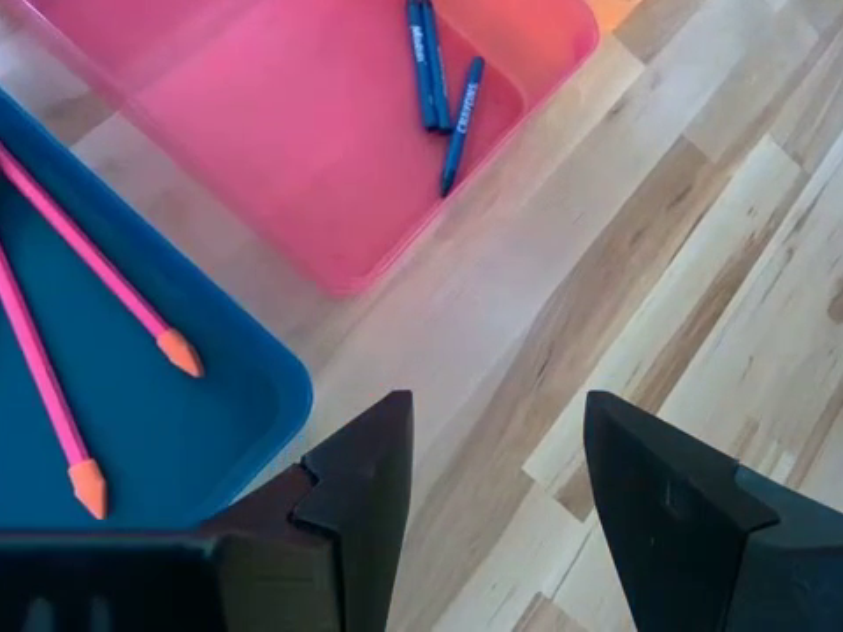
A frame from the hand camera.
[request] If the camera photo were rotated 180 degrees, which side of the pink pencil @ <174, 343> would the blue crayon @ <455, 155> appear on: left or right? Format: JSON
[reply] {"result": "left"}
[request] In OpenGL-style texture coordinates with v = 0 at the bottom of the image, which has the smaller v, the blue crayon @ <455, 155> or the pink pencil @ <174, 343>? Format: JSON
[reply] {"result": "the pink pencil"}
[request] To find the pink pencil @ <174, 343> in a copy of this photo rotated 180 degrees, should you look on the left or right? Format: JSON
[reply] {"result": "right"}
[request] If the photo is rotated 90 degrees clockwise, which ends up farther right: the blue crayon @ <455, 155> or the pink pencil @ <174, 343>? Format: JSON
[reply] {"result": "the blue crayon"}
